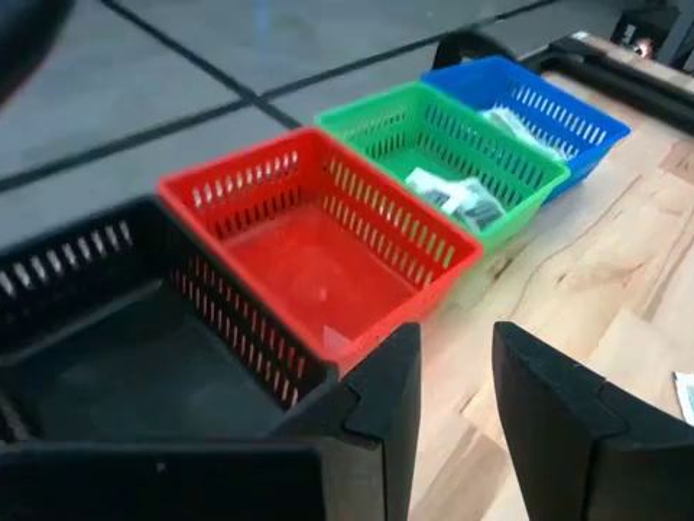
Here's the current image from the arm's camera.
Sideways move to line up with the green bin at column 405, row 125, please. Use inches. 0.8 left
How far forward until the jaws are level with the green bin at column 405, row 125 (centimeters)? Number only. 31.4
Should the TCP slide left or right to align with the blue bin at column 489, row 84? right
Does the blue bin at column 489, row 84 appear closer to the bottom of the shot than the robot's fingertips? no
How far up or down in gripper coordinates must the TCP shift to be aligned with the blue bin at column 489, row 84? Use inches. 2.6 up
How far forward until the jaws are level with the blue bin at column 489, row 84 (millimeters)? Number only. 393
